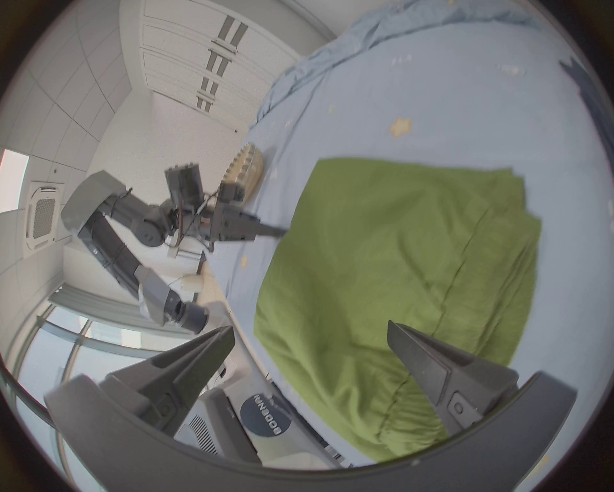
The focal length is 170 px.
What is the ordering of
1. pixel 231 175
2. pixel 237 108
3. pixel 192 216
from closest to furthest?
pixel 192 216, pixel 231 175, pixel 237 108

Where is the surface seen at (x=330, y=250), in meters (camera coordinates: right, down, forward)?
(0.029, 0.004, 0.195)

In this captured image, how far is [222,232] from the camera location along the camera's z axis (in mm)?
203

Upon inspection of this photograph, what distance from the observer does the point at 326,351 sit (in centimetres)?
15.5

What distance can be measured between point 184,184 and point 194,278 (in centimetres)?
347.9

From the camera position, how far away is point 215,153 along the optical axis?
2168 millimetres

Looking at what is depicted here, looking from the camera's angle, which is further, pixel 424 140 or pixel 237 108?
pixel 237 108

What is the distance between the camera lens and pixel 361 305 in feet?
0.52

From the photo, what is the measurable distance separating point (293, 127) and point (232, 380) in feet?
2.11

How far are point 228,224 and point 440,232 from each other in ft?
0.76

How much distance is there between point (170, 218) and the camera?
0.23 metres

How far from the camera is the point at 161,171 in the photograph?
7.065 feet

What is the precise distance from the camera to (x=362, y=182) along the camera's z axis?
0.584ft

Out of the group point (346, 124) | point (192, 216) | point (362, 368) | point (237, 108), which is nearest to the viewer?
point (362, 368)

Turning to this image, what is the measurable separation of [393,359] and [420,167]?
187mm

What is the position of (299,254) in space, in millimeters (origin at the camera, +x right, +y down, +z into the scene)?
(-10, 10, 223)

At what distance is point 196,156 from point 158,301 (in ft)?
9.07

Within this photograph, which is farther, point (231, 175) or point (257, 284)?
point (231, 175)

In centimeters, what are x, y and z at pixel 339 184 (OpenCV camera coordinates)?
(4.2, -7.9, 20.2)

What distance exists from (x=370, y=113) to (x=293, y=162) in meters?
0.20

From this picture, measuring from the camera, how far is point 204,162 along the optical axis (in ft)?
7.29

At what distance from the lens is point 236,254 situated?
1.494 feet

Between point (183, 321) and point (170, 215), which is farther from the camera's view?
point (183, 321)
